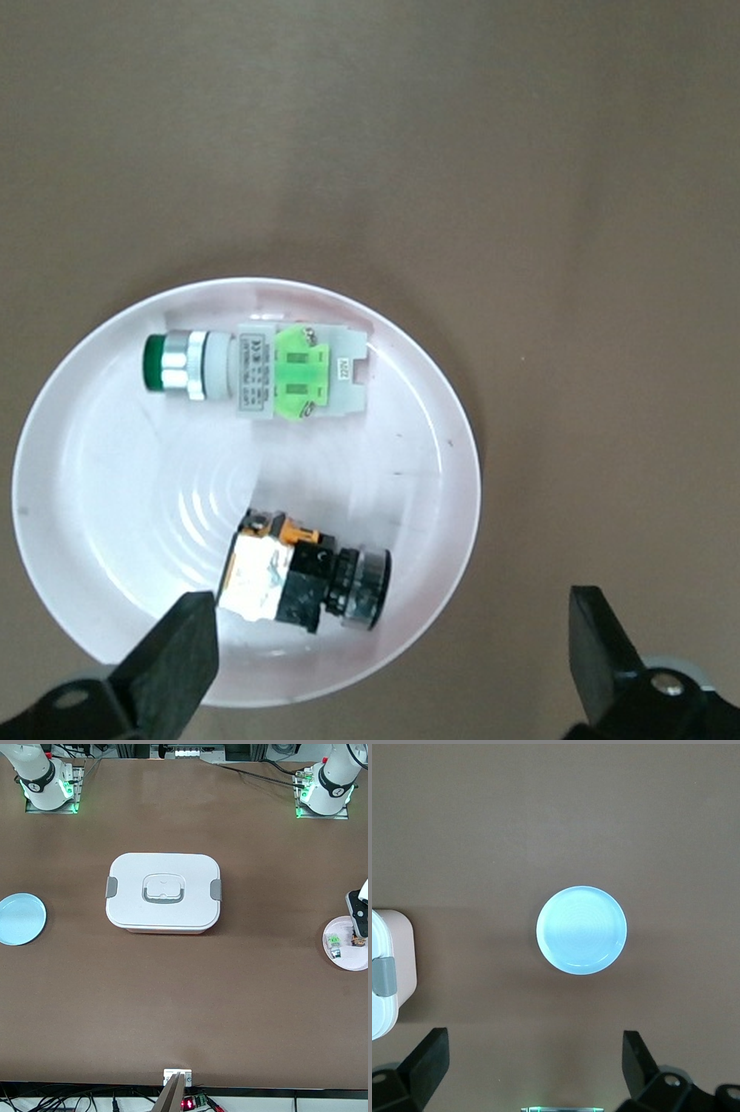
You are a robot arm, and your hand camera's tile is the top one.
How much more must the gripper move forward for its fingers to be level with the green component at pixel [267, 371]? Answer: To be level with the green component at pixel [267, 371], the gripper must still advance 0.063 m.
do i go right to grab the plate at pixel [107, 494]? True or false? Answer: False.
How far away from the fingertips is the switch at pixel [306, 579]? Answer: The switch at pixel [306, 579] sits 0.092 m from the gripper's fingertips.
Test item: indicate whether the green component at pixel [267, 371] is located left or right of the gripper. Answer: In this image, the green component at pixel [267, 371] sits on the gripper's left.
What forward distance along the gripper's axis separates the fingertips from the plate at pixel [107, 494]? Answer: The forward offset of the plate at pixel [107, 494] from the gripper's fingertips along the tool axis is 0.086 m.
